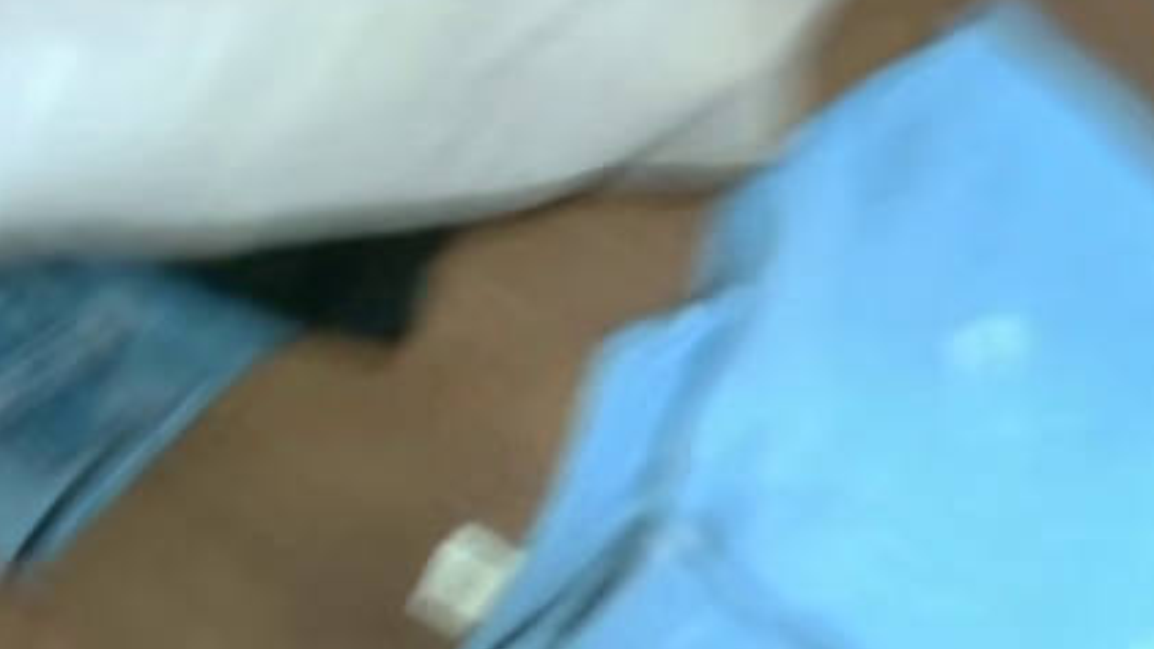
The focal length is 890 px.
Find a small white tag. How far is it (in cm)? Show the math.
Pixel: (472, 568)
Edges: (435, 629), (492, 533)
Size in the image = √((492 − 435)² + (629 − 533)²) = 112 px
Physical size ≈ 3.6 cm
Distance = focal length × physical size ÷ size in the image = 890 × 3.6 ÷ 112 = 28.6 cm
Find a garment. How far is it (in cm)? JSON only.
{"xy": [1021, 483], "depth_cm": 30.1}
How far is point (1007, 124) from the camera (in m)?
0.31
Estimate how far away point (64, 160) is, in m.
0.21
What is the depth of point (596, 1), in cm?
23.3
